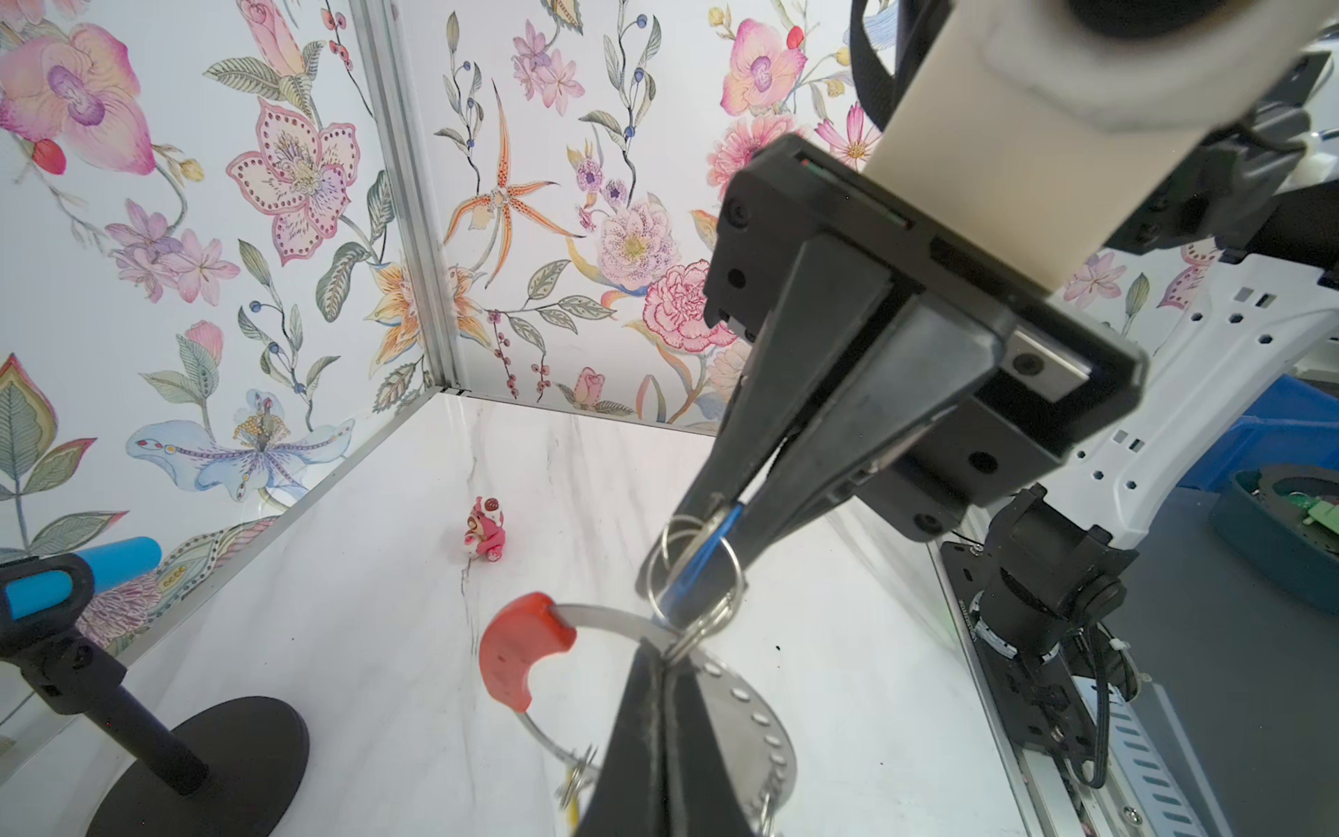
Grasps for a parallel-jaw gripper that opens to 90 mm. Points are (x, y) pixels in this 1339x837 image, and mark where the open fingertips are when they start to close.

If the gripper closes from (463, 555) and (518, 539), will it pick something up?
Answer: No

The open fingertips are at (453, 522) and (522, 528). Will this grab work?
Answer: Yes

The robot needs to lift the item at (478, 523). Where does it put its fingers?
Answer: [[460, 535], [513, 520]]

